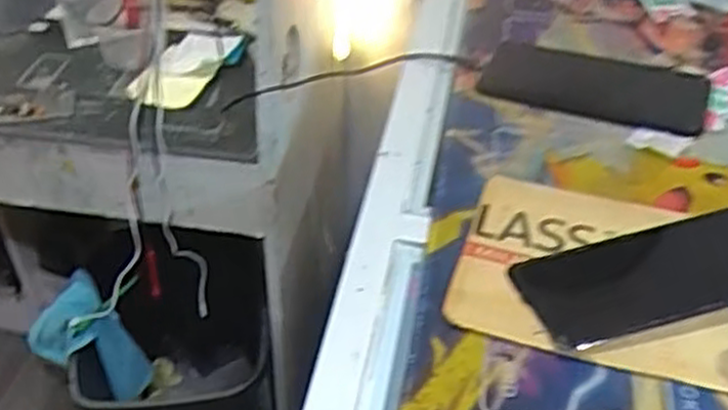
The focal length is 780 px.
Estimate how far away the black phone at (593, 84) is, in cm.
59.5
